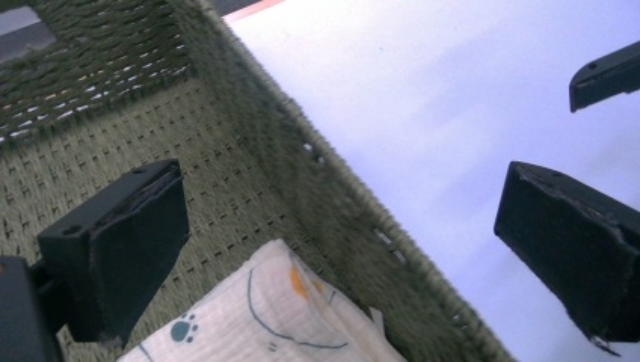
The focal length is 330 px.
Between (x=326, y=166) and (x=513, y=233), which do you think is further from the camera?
(x=326, y=166)

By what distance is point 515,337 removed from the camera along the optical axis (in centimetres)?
21.0

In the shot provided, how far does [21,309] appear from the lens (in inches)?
2.02

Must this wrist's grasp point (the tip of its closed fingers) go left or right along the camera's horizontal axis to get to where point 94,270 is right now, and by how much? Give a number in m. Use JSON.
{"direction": "left", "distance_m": 0.052}

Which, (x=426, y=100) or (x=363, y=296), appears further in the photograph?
(x=426, y=100)

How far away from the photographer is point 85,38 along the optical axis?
0.25m

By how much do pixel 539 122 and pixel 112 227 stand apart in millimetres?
343

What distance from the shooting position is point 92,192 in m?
0.25

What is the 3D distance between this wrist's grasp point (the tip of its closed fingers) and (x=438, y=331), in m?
0.07

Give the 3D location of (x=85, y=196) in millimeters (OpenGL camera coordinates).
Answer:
(-181, -12, -251)

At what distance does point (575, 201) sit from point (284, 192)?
18.4 centimetres

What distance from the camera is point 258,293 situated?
0.19 meters

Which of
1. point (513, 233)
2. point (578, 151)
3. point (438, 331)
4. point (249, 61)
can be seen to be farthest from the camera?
point (578, 151)

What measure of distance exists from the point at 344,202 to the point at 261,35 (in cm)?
27.9

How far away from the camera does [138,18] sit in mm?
260

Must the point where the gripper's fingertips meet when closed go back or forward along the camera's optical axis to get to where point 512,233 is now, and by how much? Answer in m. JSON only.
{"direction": "back", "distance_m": 0.030}

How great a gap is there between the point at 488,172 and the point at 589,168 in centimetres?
8.8

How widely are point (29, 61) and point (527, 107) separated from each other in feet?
1.37

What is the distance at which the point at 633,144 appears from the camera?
0.29 m

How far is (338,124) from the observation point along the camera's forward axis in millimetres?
294

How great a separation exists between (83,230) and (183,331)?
0.472 ft

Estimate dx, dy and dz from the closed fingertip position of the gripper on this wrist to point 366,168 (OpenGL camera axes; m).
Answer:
(0.028, 0.013, -0.160)

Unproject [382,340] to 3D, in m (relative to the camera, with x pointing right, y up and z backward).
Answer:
(0.036, -0.092, -0.189)

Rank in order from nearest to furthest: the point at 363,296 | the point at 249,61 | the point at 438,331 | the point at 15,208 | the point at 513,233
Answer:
the point at 513,233, the point at 438,331, the point at 249,61, the point at 363,296, the point at 15,208

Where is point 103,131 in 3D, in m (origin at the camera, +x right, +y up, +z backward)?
(-0.188, 0.043, -0.283)

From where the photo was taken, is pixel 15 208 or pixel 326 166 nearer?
pixel 326 166

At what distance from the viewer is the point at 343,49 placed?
34.3cm
